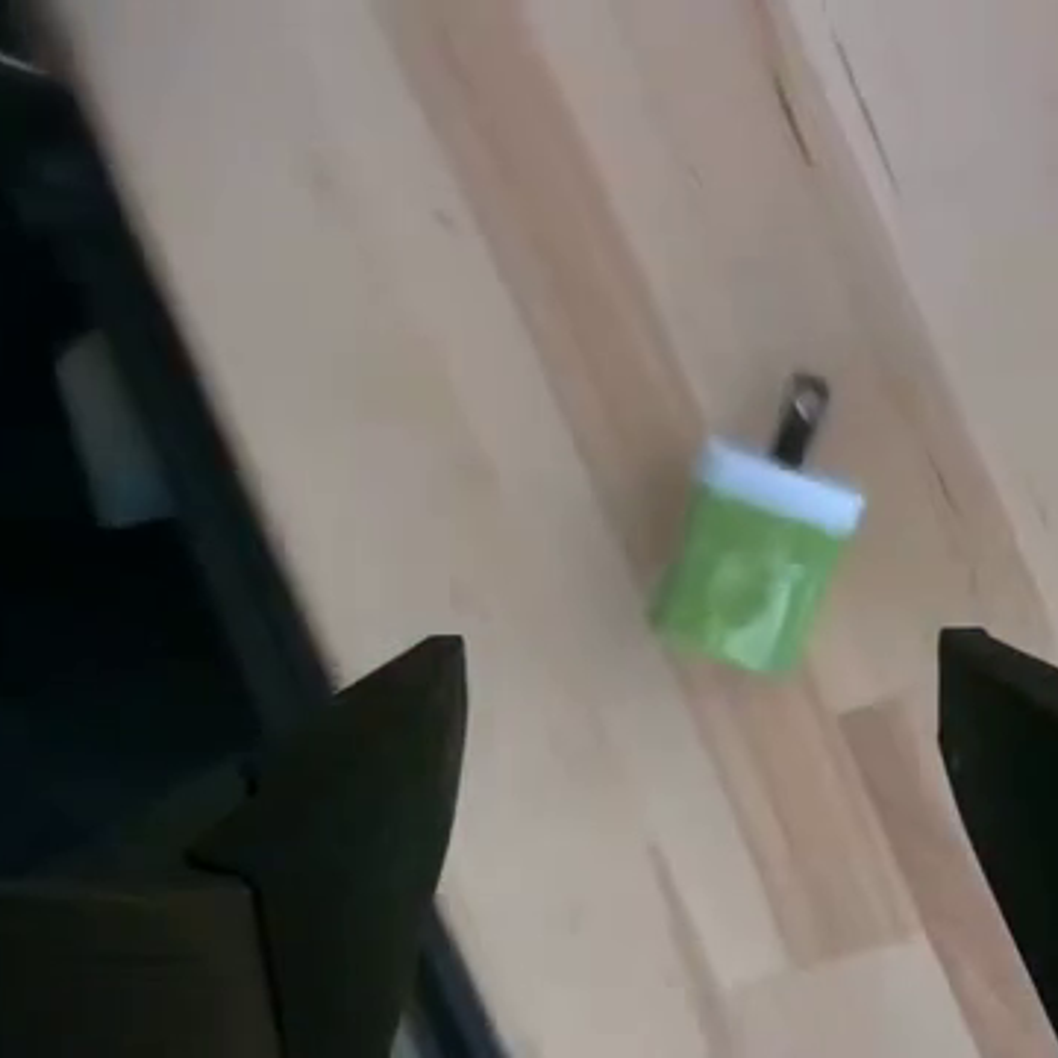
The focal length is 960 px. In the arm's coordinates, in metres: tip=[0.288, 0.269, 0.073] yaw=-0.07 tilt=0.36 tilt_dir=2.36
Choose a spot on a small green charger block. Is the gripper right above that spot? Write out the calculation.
Small green charger block: pixel (771, 527)
Spot straight below the gripper: (786, 591)
Offset right in the picture ~ -0.002 m
Offset up in the picture ~ 0.011 m
Picture right, in the arm's axes = (cos(yaw), sin(yaw)) = (cos(-0.07), sin(-0.07)) = (0.998, -0.070)
Picture up, in the arm's axes = (-sin(yaw), cos(yaw)) = (0.070, 0.998)
Move = offset right * picture right + offset up * picture up = -0.002 * (0.998, -0.070) + 0.011 * (0.070, 0.998) = (-0.001, 0.011) m
Goal = tip + move = (0.288, 0.269) + (-0.001, 0.011) = (0.287, 0.280) m
Distance to move = sqrt((-0.001)**2 + 0.011**2) = 0.011 m
Lined up (within 0.02 m)? 0.011 < 0.02, so yes
